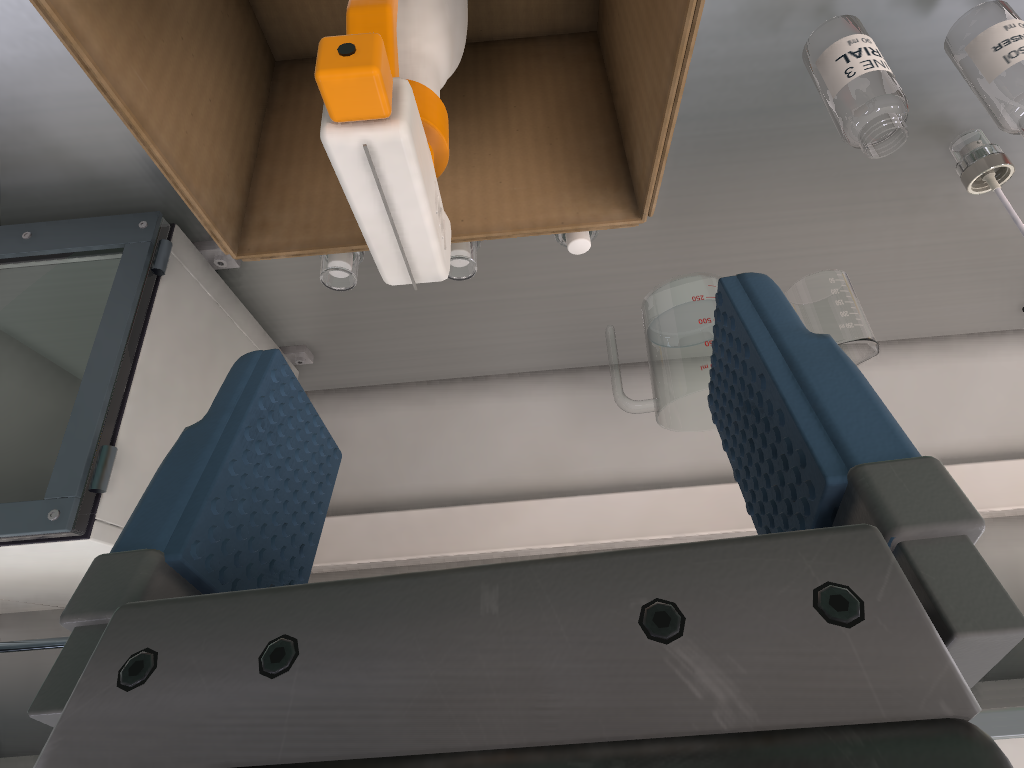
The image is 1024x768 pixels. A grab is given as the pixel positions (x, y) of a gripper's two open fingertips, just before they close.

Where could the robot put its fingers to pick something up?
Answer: [[797, 67], [896, 29]]

